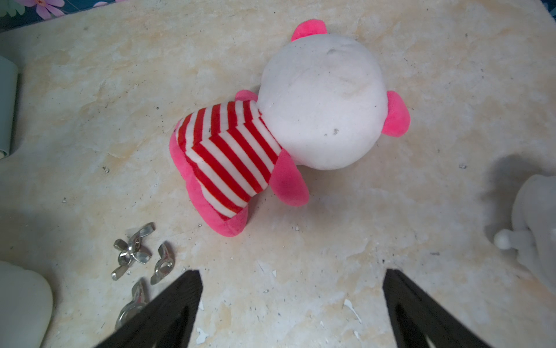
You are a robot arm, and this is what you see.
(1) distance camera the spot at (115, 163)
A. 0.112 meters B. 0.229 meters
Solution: B. 0.229 meters
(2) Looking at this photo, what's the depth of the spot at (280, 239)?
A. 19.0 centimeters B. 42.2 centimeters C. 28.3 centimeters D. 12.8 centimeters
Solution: A. 19.0 centimeters
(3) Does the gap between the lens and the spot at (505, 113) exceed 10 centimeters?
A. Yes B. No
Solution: A. Yes
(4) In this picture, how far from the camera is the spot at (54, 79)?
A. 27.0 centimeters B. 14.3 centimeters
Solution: A. 27.0 centimeters
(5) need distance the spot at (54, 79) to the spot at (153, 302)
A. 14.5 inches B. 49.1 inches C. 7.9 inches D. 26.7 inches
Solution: A. 14.5 inches
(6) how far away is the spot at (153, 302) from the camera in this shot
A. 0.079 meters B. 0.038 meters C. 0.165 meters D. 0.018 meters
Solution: A. 0.079 meters
